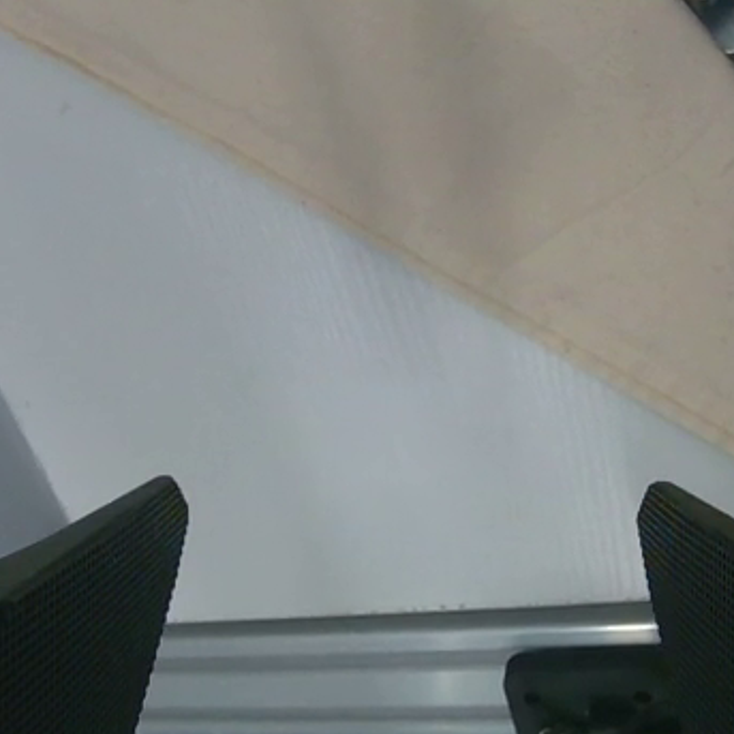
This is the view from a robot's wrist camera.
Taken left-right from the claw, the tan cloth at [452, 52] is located 1.0 centimetres right.
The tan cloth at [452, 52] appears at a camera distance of 21.2 centimetres.
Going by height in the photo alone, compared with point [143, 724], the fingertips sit higher.
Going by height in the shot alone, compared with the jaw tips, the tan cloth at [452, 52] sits higher.
